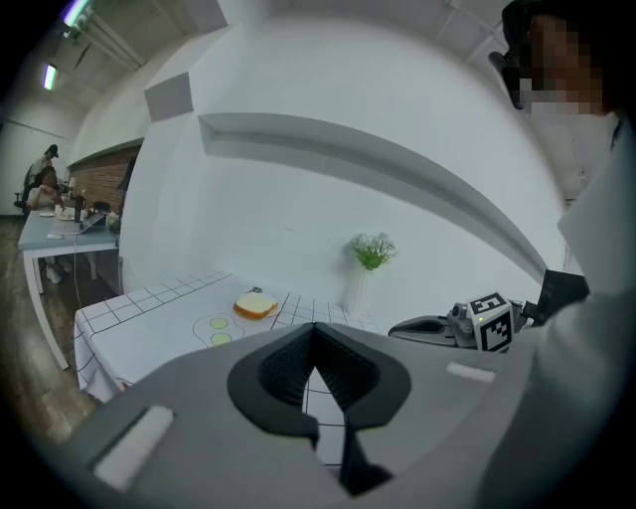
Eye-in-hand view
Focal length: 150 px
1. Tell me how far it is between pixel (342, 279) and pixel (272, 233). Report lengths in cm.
Roughly 39.0 cm in a straight line.
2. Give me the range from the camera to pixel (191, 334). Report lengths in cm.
Maybe 25.9 cm.
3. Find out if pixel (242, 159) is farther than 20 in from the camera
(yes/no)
yes
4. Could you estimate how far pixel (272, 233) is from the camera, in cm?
I'd say 67.1 cm.
